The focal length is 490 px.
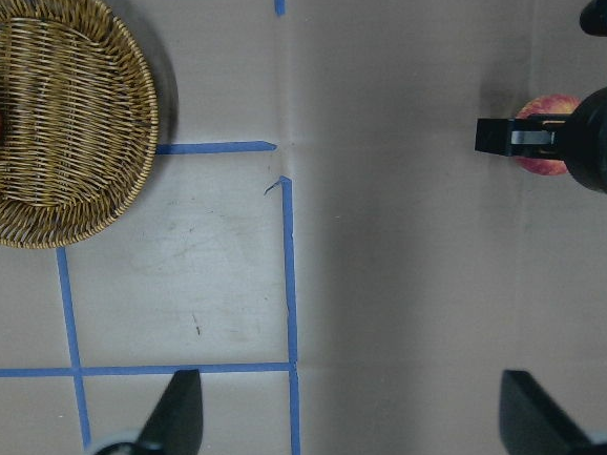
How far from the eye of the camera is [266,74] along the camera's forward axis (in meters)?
0.468

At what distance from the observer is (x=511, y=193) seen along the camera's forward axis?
0.492 meters

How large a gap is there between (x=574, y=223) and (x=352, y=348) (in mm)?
265

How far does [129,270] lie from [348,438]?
309 millimetres

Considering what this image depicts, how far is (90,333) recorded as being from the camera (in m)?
0.535

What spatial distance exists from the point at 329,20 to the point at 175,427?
42.0 cm

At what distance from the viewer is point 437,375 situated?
54.2cm

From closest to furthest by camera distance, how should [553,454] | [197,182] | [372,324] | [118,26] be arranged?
[553,454] < [118,26] < [197,182] < [372,324]

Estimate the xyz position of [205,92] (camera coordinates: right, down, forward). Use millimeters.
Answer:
(-95, -130, 473)

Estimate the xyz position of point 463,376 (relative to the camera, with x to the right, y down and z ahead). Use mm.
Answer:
(177, 165, 542)

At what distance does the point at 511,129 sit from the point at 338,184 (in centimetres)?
18.0

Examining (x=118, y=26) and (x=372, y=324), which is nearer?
(x=118, y=26)

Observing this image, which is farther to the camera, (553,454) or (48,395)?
(48,395)

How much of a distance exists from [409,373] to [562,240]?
21.4 centimetres

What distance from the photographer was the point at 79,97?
0.471 meters

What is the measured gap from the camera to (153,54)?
1.526 feet

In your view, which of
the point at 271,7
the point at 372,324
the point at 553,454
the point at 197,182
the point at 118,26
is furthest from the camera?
the point at 372,324

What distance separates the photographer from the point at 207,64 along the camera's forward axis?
1.532ft

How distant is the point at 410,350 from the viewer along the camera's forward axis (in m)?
0.535

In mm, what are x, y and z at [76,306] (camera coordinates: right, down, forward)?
(-244, 85, 528)

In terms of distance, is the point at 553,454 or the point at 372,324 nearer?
the point at 553,454

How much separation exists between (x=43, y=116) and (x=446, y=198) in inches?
15.93

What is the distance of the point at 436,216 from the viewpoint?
49.9cm
